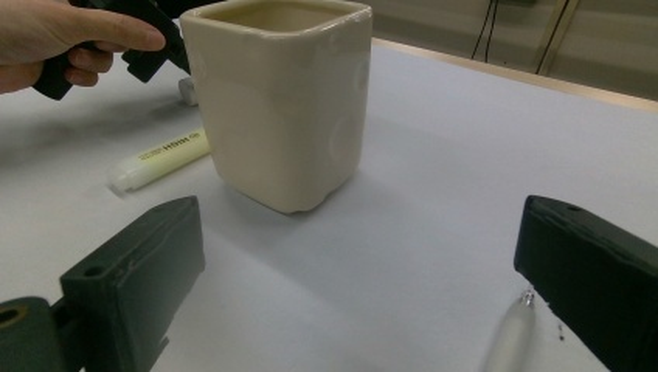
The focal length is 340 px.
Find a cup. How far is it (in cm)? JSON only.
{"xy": [280, 50], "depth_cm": 14.1}
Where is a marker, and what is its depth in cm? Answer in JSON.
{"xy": [155, 161], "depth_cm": 23.0}
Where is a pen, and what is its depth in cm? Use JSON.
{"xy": [503, 344], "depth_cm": 14.7}
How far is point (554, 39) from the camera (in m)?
1.201
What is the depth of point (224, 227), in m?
0.201
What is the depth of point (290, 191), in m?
0.189
